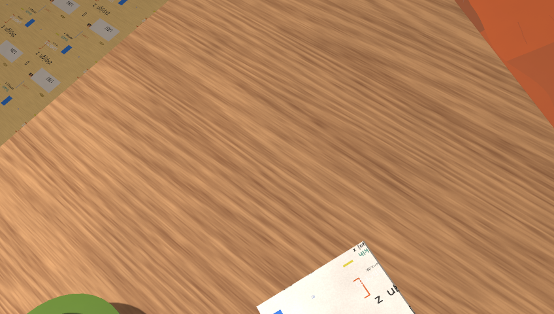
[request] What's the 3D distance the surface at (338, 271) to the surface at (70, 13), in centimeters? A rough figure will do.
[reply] 205
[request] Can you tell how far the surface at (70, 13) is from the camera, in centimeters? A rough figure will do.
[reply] 232
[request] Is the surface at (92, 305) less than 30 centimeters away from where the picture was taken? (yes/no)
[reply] no
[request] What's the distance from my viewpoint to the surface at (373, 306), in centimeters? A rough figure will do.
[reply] 40
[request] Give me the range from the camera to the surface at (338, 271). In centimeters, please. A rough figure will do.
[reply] 42
